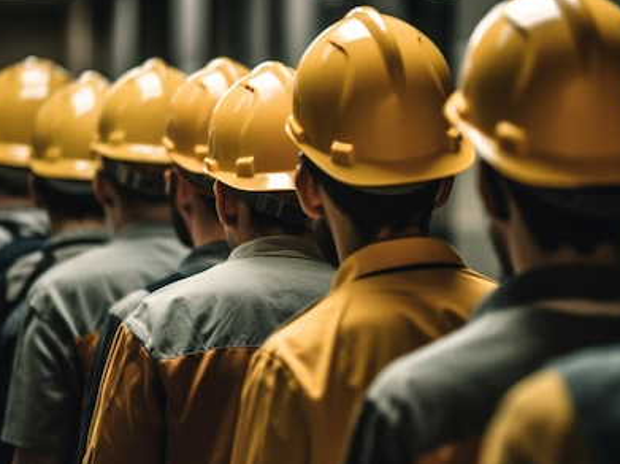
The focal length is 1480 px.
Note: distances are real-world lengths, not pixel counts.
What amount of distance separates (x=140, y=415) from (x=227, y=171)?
1.68ft

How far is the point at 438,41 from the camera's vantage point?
7019 millimetres

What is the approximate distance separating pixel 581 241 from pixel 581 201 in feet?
0.15

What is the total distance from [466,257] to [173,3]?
5.64 m

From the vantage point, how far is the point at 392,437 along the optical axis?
5.41 feet

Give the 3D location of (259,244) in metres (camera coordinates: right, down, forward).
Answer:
(-0.10, 0.02, 2.80)

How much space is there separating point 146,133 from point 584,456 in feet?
8.72

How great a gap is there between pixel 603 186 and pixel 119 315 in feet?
5.25

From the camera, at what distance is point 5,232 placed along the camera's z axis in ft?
15.5

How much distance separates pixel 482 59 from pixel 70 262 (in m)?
2.12

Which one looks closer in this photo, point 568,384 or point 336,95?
point 568,384

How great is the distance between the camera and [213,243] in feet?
10.4

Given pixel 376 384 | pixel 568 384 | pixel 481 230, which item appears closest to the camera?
pixel 568 384

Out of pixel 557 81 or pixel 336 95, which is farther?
pixel 336 95

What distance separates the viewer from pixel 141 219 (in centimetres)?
374

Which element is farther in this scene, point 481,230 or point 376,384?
point 481,230

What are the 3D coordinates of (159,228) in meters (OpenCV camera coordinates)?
(-0.38, -0.01, 3.72)

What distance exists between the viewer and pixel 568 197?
1724mm

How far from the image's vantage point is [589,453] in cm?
133

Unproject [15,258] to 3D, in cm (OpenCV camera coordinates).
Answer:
(-87, 8, 435)

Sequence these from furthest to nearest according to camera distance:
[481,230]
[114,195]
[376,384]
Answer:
[481,230]
[114,195]
[376,384]

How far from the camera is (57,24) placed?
14.5m

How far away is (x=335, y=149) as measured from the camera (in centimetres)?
227
